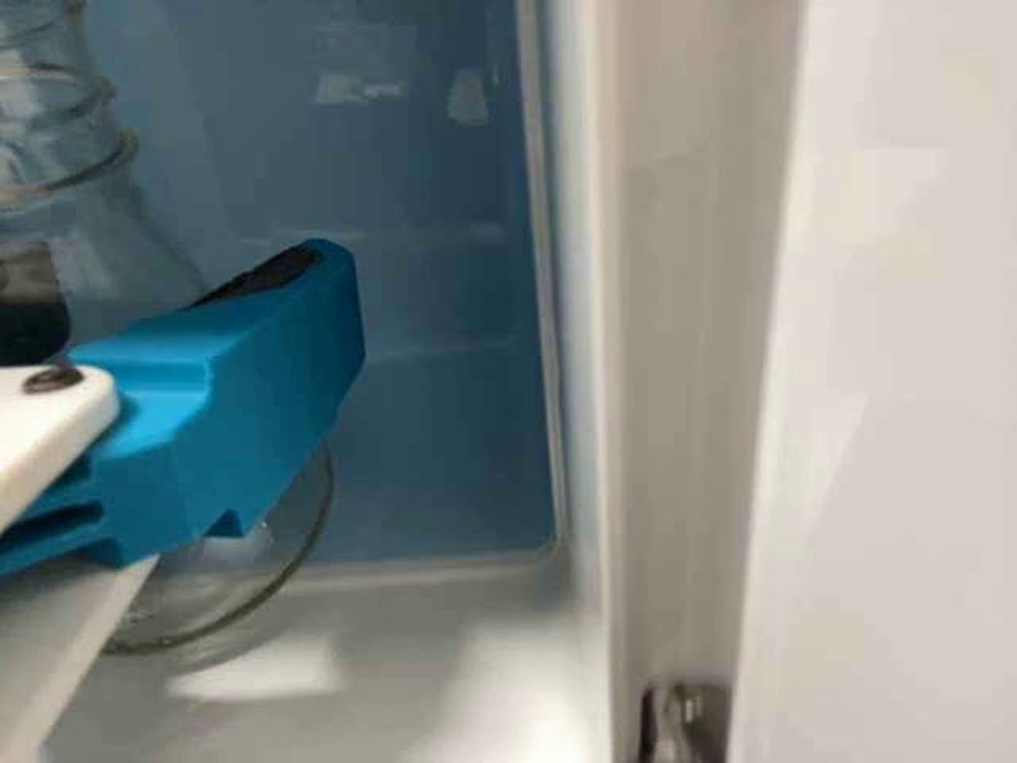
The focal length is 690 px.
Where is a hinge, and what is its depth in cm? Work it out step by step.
Position in the image: (687, 716)
Edge pixels: (642, 723), (728, 723)
Apparent size = 728 - 642 = 86 px
Actual size ≈ 1.2 cm
Depth = focal length * actual size / apparent size = 690 * 1.2 / 86 = 9.6 cm
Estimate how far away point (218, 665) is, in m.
0.16
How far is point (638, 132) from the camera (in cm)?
6.2
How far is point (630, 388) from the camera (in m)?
0.07
